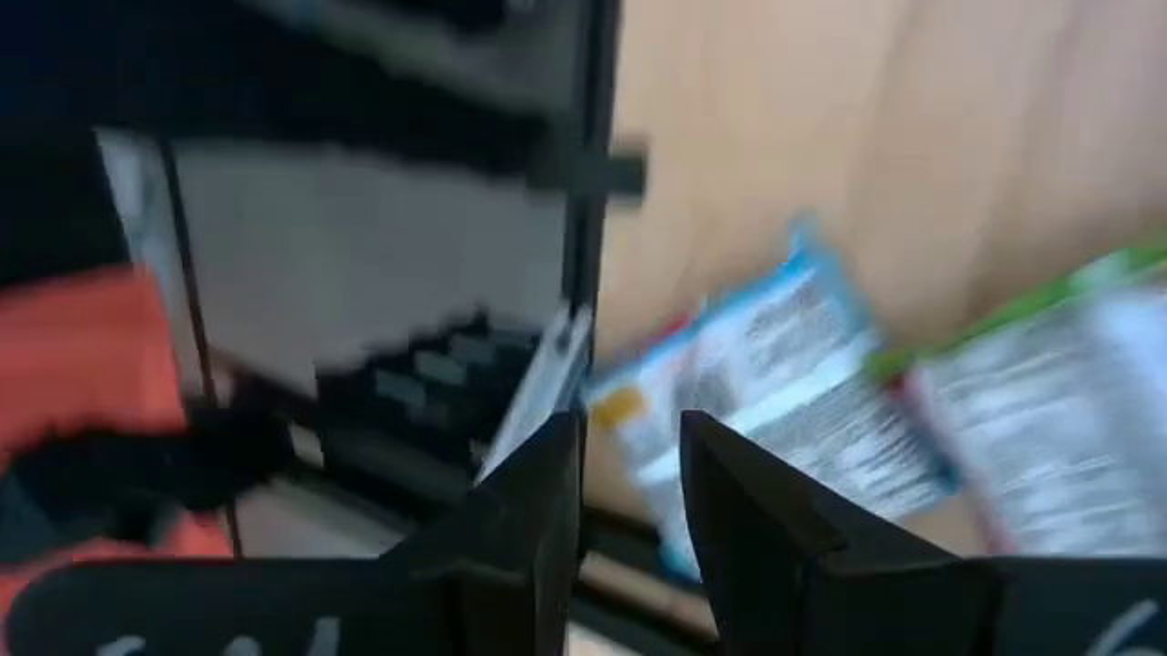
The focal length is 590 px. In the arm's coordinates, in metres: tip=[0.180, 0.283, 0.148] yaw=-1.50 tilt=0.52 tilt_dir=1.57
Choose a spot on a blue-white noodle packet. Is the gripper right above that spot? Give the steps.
Blue-white noodle packet: at (759, 365)
Going straight down, the gripper lands at: (781, 287)
Offset right in the image ≈ -0.004 m
Offset up in the image ≈ -0.029 m
Image right, in the arm's axes = (cos(yaw), sin(yaw)) = (cos(-1.50), sin(-1.50)) = (0.071, -0.997)
Image up, in the arm's axes = (-sin(yaw), cos(yaw)) = (0.997, 0.071)
Move = offset right × image right + offset up × image up = -0.004 × (0.071, -0.997) + (-0.029) × (0.997, 0.071) = (-0.029, 0.002) m
Goal = tip + move = (0.180, 0.283) + (-0.029, 0.002) = (0.151, 0.285) m
Length of the move = √((-0.029)² + 0.002²) = 0.029 m
Lined up (within 0.02 m)? 0.029 ≥ 0.02, so no
